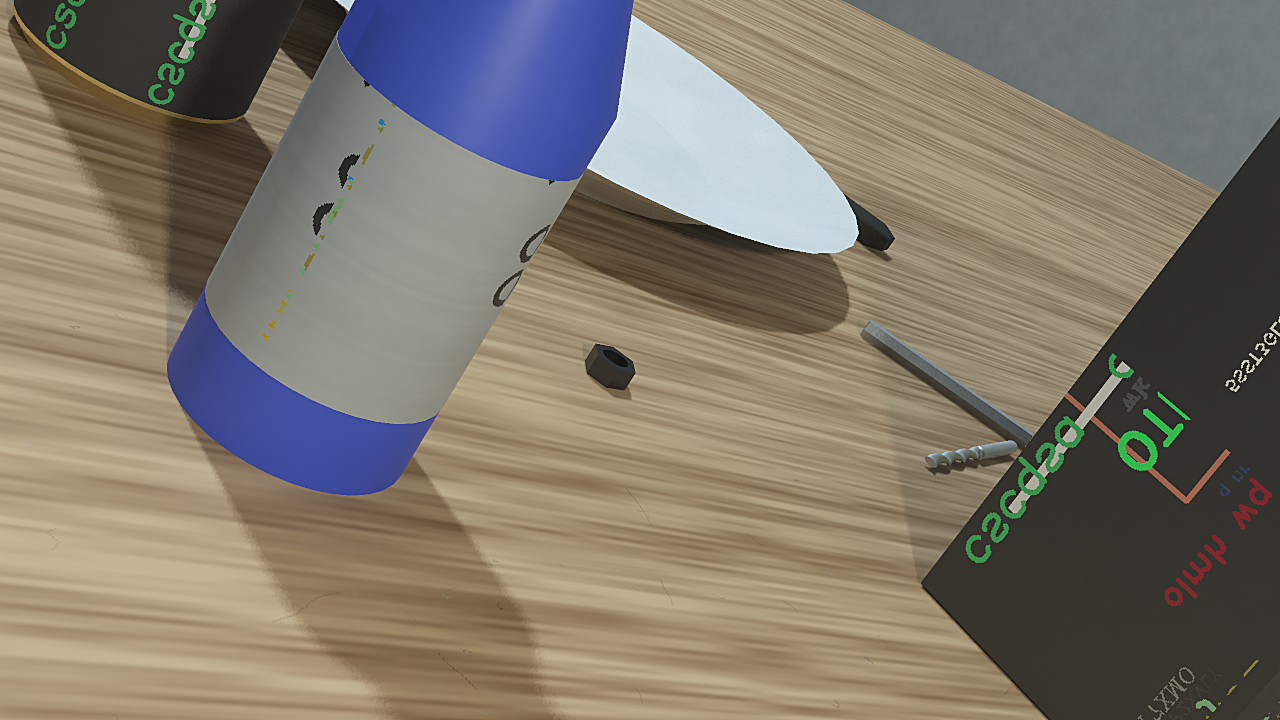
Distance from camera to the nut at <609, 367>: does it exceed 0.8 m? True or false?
False.
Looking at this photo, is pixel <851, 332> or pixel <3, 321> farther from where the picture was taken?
pixel <851, 332>
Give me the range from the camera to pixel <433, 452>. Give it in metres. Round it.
0.29
